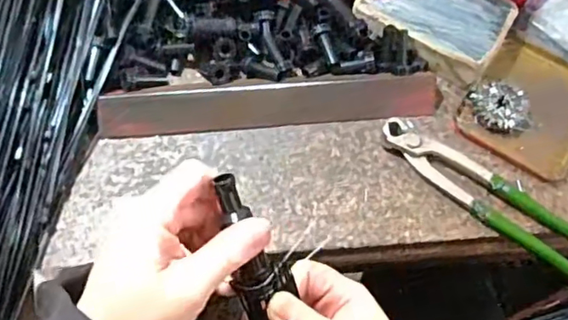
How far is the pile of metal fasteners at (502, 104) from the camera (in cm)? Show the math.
Endpoints: (465, 99), (529, 99)
Physical size ≈ 5.6 cm
Size in the image = 529 - 465 = 64 px
Focal length ≈ 550 px
Distance from the camera = focal length * physical size / size in the image = 550 * 5.6 / 64 = 48.1 cm
